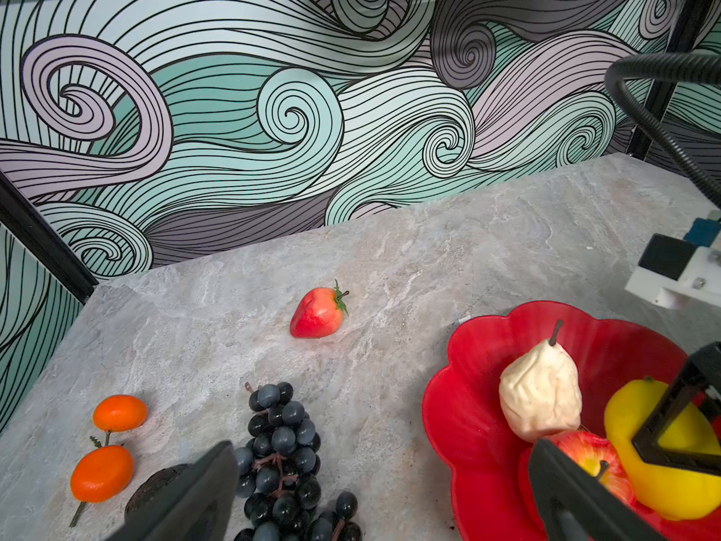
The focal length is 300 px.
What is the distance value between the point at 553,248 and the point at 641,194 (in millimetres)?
254

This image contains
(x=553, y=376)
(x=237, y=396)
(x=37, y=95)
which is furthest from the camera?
(x=37, y=95)

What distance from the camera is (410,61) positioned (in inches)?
19.87

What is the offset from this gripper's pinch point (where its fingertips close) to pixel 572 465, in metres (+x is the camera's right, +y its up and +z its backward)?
(0.047, 0.005, 0.021)

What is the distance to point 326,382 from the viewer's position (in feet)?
1.146

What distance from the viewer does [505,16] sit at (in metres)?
0.494

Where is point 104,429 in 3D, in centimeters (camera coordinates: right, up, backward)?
(-26.2, -15.4, -33.0)

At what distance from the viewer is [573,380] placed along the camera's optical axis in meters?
0.222

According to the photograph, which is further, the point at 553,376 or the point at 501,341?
the point at 501,341

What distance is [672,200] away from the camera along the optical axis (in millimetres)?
498

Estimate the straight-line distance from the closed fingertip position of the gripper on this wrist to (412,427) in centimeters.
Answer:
22.5

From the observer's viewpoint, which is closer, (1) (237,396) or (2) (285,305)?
(1) (237,396)

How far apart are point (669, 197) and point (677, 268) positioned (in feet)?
1.576

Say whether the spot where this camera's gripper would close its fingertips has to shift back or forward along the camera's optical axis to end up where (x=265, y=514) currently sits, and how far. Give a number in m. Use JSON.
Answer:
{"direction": "forward", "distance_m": 0.131}

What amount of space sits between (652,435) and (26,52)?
0.745 meters

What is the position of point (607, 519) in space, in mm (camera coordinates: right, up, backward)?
(52, -49, -58)

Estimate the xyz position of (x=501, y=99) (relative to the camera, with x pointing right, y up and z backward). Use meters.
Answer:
(0.272, 0.306, -0.567)

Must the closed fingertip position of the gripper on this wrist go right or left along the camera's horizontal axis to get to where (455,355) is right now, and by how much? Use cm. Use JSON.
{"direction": "right", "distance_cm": 8.7}

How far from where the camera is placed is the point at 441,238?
20.30 inches

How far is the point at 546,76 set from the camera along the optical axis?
56.1cm

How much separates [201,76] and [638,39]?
78.6cm

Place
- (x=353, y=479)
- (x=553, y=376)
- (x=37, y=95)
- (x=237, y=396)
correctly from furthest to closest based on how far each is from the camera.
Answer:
(x=37, y=95) > (x=237, y=396) > (x=353, y=479) > (x=553, y=376)

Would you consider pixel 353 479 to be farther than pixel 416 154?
No

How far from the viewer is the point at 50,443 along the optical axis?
0.356m

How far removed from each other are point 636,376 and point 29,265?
2.701 ft

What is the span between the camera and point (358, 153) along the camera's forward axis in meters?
0.569

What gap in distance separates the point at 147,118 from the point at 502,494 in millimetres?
622
